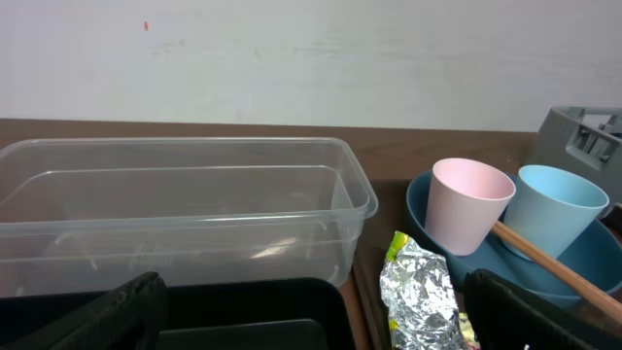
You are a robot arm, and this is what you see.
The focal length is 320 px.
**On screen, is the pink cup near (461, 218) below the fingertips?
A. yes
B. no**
B.

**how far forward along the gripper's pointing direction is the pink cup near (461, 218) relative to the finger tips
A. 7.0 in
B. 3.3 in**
A.

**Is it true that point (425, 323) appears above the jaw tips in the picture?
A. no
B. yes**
A.

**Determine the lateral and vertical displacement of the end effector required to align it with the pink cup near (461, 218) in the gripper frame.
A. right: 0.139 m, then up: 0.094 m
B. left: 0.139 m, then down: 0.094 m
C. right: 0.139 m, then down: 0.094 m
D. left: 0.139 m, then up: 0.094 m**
C.

